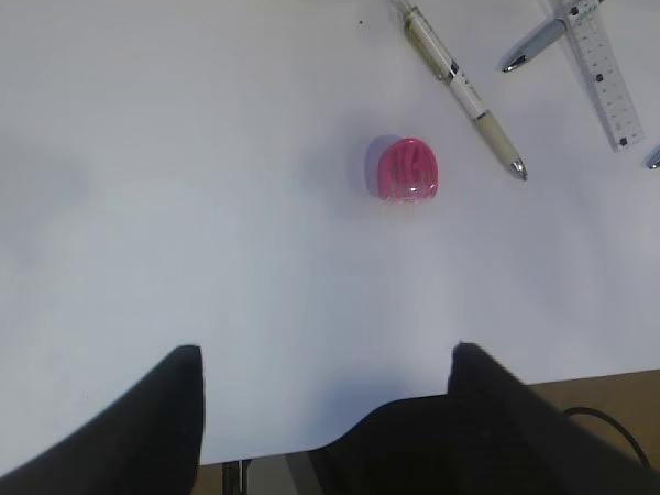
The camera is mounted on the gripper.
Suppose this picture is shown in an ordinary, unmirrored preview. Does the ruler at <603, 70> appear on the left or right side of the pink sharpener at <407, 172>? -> Right.
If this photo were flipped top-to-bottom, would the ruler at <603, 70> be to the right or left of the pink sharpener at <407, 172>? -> Right.
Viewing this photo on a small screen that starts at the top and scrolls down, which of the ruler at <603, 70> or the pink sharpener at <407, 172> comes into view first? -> The ruler.
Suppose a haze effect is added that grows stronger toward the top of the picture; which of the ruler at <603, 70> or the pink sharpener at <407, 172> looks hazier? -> The ruler.
